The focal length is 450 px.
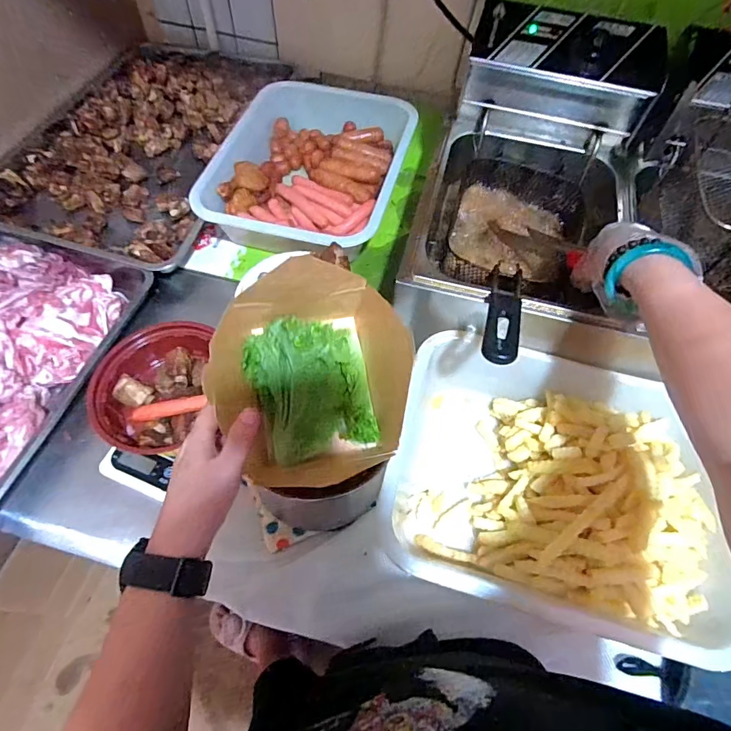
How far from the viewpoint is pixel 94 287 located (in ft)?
2.169

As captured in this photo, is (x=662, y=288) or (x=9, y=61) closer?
(x=662, y=288)

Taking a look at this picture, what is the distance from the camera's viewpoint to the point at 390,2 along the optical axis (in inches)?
33.90

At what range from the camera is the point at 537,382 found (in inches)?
23.59

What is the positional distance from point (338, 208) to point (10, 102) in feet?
1.937

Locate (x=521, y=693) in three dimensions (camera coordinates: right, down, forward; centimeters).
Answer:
(9.0, 18.9, 25.9)

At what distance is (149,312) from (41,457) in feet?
0.794

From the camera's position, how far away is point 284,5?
0.930 meters

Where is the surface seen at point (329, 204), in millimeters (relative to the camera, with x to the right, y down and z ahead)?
(-58, -263, 733)

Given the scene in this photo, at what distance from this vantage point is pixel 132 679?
0.907ft

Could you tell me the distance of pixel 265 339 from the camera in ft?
1.600

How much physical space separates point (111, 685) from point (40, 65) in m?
0.967

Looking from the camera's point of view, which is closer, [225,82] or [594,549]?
[594,549]

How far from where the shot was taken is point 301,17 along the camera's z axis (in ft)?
3.072

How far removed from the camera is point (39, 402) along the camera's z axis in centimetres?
59.1

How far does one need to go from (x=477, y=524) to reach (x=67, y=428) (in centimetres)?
53.8

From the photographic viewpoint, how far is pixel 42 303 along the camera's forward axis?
24.60 inches

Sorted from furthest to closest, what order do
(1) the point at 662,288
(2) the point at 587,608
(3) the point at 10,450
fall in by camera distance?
1. (3) the point at 10,450
2. (2) the point at 587,608
3. (1) the point at 662,288

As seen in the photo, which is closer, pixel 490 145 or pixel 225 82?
pixel 490 145

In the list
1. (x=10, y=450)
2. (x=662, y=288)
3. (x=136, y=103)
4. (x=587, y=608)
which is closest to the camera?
(x=662, y=288)

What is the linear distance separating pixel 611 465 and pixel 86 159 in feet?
3.124

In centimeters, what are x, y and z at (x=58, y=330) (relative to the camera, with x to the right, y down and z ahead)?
(-41.8, -4.8, 61.3)

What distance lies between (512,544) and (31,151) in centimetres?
98.0
